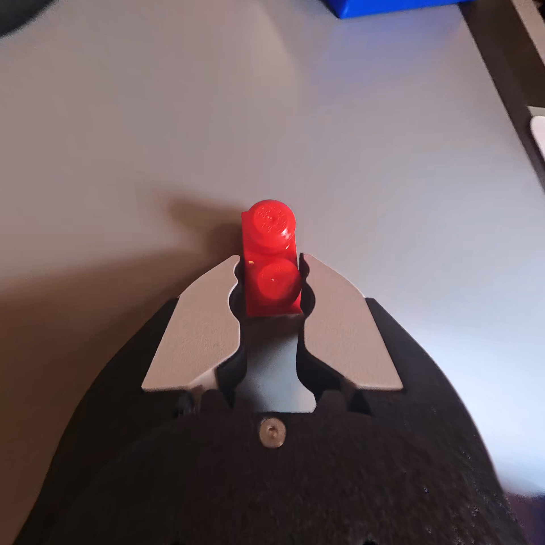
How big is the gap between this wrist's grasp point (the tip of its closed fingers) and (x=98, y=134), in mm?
140

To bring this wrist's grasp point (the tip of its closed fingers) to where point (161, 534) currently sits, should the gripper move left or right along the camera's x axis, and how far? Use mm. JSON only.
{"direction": "left", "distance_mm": 18}

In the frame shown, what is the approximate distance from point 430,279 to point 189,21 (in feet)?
0.959

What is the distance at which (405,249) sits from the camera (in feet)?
0.617

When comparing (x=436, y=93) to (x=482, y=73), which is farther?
(x=482, y=73)

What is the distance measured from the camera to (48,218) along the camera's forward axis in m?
0.130

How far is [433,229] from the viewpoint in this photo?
0.659 ft

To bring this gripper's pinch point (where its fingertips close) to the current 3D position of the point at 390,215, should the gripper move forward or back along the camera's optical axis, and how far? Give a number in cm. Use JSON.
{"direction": "forward", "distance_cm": 4.8}

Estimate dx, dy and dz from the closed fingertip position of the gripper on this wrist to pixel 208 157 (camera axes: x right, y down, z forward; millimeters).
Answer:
(-46, -75, 20)

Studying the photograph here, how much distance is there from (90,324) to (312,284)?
0.392ft

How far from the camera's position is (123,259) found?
5.30 inches

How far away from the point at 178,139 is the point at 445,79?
12.22 inches

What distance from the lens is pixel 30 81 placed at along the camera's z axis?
146 millimetres

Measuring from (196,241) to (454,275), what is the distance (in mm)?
210

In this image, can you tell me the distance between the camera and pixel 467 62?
0.283m

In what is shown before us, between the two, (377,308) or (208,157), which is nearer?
(377,308)

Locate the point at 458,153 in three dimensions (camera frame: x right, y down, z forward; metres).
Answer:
(0.191, -0.122, 0.235)

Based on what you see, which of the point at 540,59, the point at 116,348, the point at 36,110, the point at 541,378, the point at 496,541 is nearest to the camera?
the point at 496,541

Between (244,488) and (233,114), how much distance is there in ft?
0.704

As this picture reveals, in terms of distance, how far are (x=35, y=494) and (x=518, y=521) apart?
0.935 ft

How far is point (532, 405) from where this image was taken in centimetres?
18.1

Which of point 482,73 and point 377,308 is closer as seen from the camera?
point 377,308

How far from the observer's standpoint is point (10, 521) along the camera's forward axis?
0.098 metres

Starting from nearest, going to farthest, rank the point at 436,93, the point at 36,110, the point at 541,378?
the point at 36,110 → the point at 541,378 → the point at 436,93

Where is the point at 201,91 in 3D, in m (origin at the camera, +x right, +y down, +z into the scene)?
(-0.055, -0.140, 0.177)

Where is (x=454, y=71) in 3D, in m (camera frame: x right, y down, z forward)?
(0.216, -0.238, 0.271)

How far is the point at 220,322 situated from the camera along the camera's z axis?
8.2cm
